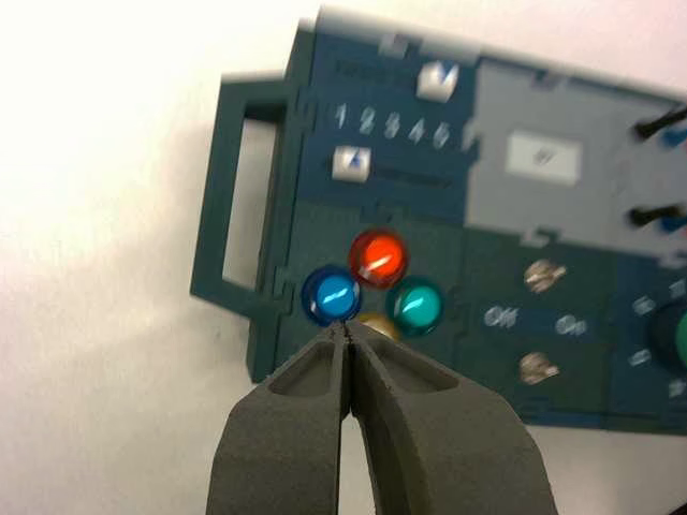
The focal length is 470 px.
Input: Quick one: point <514, 263> or the blue button near <330, 295>, which is farther out from the camera?
Output: That would be point <514, 263>.
Input: How much distance separates the camera from the box near <386, 225>?
Output: Depth: 26.2cm.
Input: The box near <386, 225> and the blue button near <330, 295>: distance?
Output: They're about 5.2cm apart.
Input: Roughly how much farther back than point <296, 342> is point <179, 445>?
Output: 6.0cm behind.
Input: What is the distance between the camera and point <4, 486>?
Output: It's roughly 27.6cm from the lens.
Input: How far are point <179, 445> and point <514, 263> from each other?
Output: It comes to 24.5cm.
Input: What's the camera depth reading for point <77, 191>?
Output: It's 30.1cm away.
